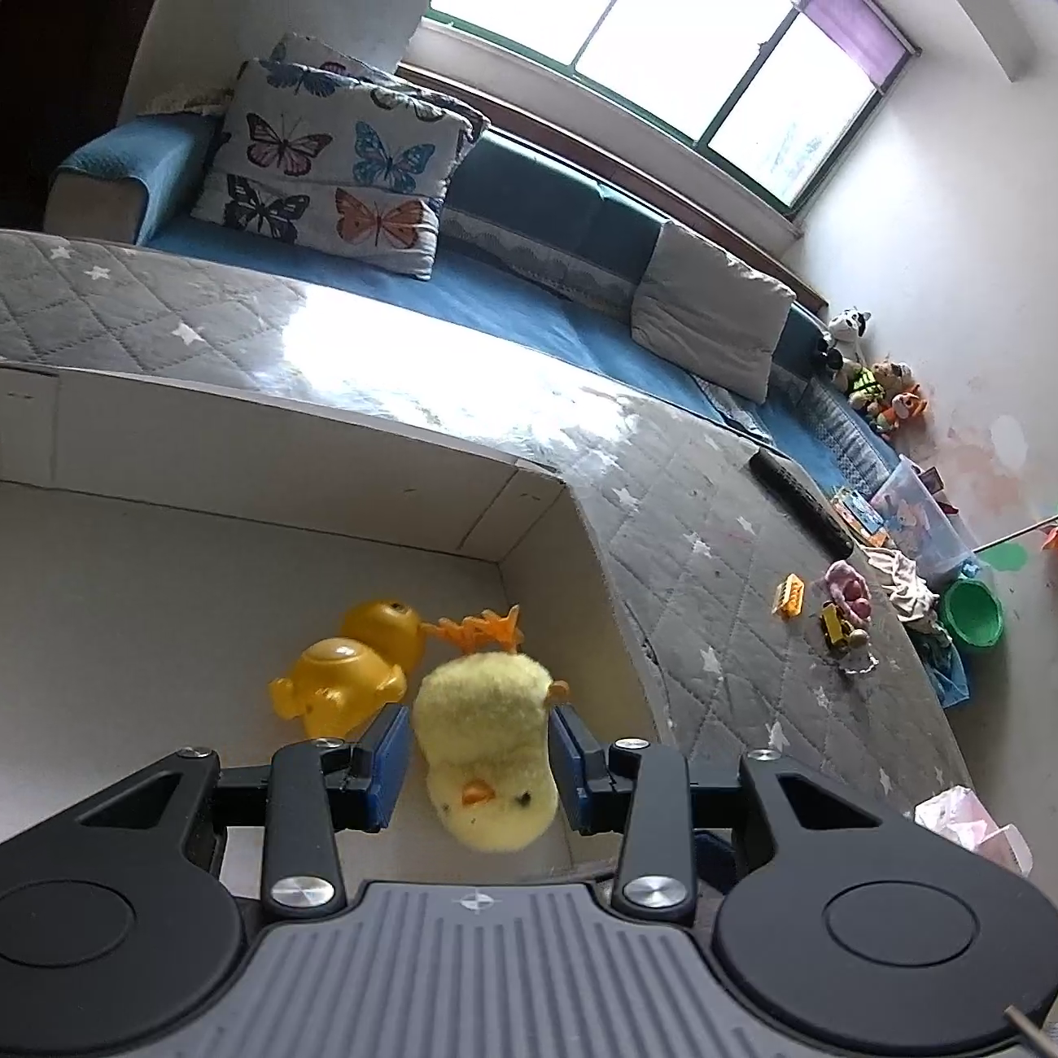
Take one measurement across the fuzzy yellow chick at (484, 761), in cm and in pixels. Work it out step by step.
Actual size ≈ 7.1 cm
Edges: (480, 850), (490, 652)
Apparent size = √((490 - 480)² + (850 - 652)²) = 198 px
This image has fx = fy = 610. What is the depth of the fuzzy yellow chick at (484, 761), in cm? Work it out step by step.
Depth = focal length · actual size / apparent size = 610 · 7.1 / 198 = 21.9 cm
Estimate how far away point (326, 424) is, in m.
0.24
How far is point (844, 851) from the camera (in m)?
0.06
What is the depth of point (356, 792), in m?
0.10
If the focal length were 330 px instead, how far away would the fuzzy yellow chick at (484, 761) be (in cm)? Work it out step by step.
Depth = focal length · actual size / apparent size = 330 · 7.1 / 198 = 11.8 cm
